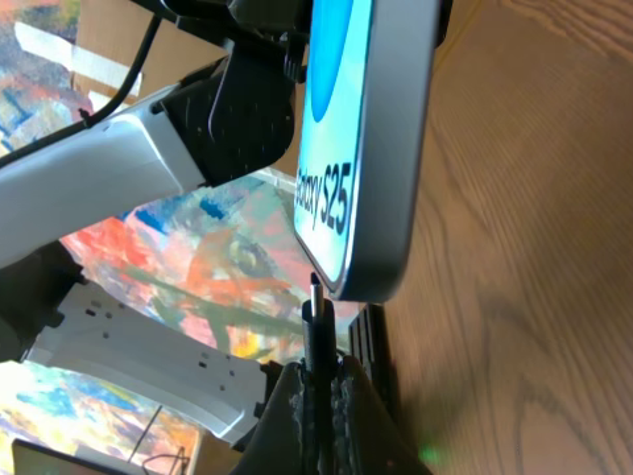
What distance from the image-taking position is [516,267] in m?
0.389

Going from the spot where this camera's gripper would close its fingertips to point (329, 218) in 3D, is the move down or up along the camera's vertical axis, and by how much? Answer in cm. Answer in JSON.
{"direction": "up", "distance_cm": 3.7}

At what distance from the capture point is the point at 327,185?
65 millimetres

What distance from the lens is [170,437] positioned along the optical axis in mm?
1583

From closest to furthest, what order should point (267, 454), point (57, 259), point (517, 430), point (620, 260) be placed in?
point (267, 454) < point (620, 260) < point (517, 430) < point (57, 259)

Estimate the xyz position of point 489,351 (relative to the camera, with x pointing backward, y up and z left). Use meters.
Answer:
(-0.382, -0.101, -0.154)

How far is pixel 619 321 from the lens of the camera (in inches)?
11.15

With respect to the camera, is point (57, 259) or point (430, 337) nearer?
point (57, 259)

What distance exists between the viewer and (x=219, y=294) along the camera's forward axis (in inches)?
44.69

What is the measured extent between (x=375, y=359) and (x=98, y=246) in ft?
2.673

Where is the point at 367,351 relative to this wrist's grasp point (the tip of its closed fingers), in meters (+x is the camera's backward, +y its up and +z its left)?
(-0.460, -0.113, -0.067)

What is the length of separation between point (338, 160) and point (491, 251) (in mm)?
413

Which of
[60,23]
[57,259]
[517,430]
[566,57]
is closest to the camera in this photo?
[517,430]

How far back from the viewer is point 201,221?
99.4 centimetres

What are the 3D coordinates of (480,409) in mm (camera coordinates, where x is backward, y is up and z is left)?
(-365, -146, -139)

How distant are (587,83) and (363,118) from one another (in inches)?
17.41

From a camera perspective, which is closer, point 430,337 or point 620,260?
point 620,260

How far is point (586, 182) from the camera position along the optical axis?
35.2cm

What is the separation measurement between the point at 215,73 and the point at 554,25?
0.424m

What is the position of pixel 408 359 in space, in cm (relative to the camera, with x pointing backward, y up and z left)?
(-49.8, -14.1, -10.6)

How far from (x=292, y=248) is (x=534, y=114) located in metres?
0.670

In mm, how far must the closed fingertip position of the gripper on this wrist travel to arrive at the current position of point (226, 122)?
172

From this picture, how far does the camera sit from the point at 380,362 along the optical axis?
53.6 cm

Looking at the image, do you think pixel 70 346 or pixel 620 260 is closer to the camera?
pixel 620 260

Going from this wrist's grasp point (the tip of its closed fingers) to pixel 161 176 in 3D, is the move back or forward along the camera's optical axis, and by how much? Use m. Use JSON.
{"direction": "forward", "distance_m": 0.154}

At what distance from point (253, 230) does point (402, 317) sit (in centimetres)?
53.8

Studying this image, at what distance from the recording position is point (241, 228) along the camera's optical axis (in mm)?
1006
